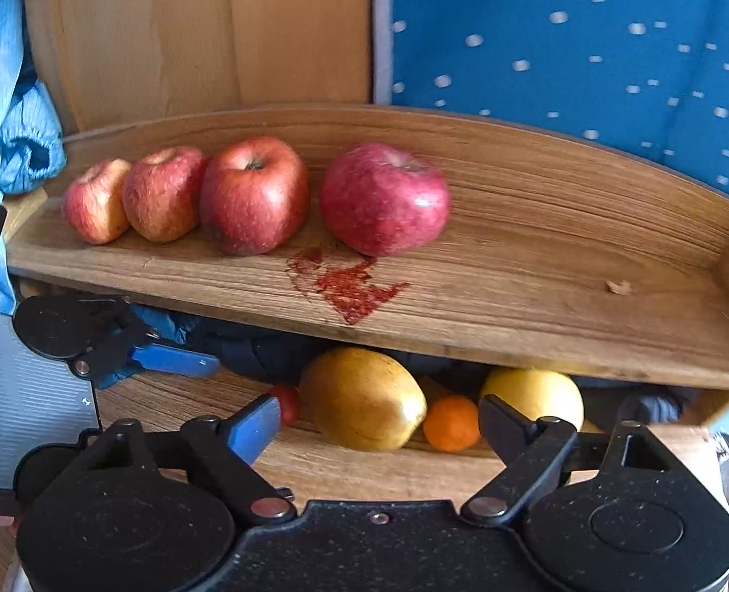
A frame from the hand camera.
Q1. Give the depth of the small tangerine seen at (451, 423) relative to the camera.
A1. 185 mm.

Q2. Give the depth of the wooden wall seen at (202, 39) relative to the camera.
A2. 197 mm.

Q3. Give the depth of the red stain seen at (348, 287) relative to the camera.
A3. 197 mm.

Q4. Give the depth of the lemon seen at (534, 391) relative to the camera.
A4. 169 mm.

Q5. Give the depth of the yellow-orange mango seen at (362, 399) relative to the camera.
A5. 177 mm.

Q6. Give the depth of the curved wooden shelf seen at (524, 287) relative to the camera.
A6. 195 mm.

